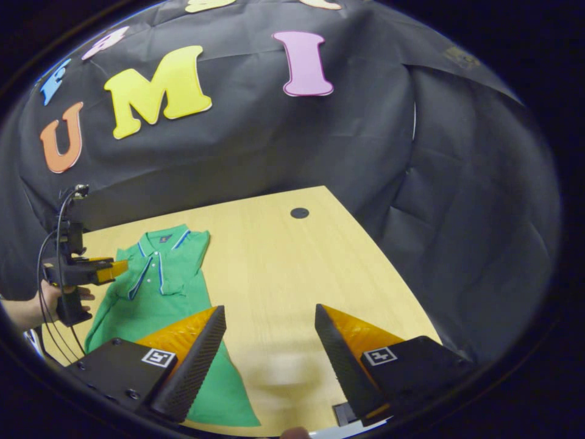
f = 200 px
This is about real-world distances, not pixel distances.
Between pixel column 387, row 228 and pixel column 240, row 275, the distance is 74.8 cm.
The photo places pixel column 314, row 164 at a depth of 64.2 cm.
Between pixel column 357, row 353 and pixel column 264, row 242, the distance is 40.9 cm.
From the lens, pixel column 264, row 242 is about 47.0 cm away.
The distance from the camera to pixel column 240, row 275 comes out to 38.0 cm.
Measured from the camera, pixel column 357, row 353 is 7.4 cm away.
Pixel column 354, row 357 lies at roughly 7.1 cm from the camera.
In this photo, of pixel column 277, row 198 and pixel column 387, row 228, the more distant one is pixel column 387, row 228.
